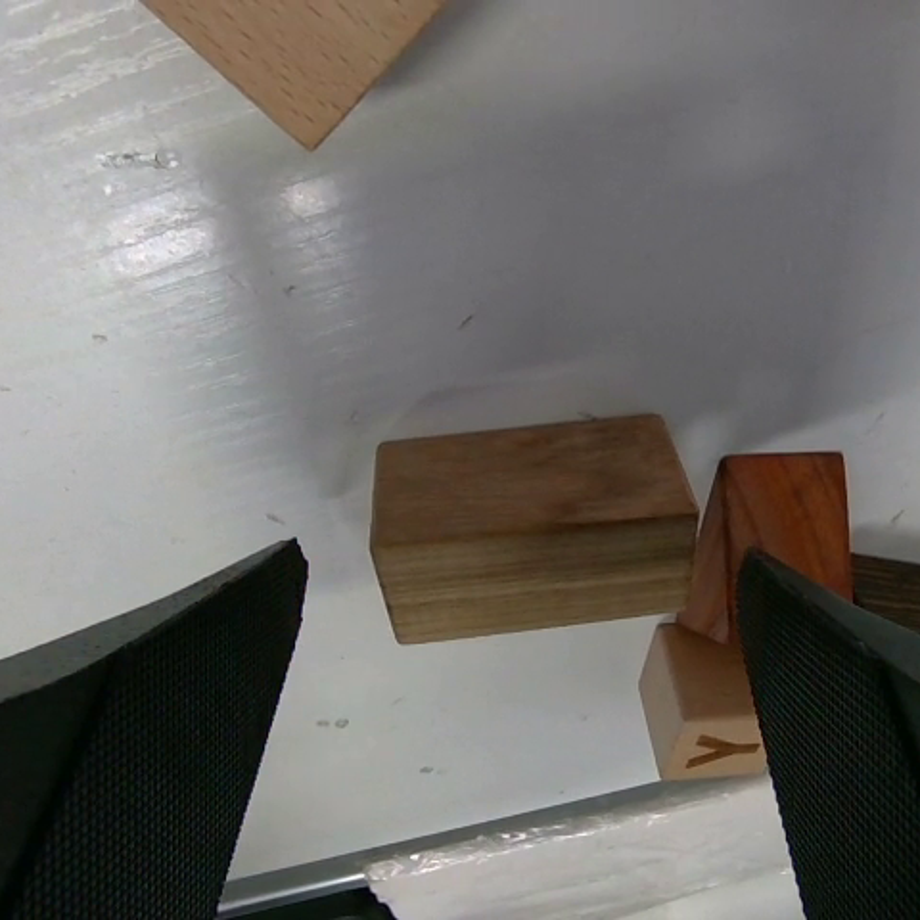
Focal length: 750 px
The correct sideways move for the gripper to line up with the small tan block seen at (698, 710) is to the right.
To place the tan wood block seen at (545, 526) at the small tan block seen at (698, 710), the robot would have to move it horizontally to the right in the image.
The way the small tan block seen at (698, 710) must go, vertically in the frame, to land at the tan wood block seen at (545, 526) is up.
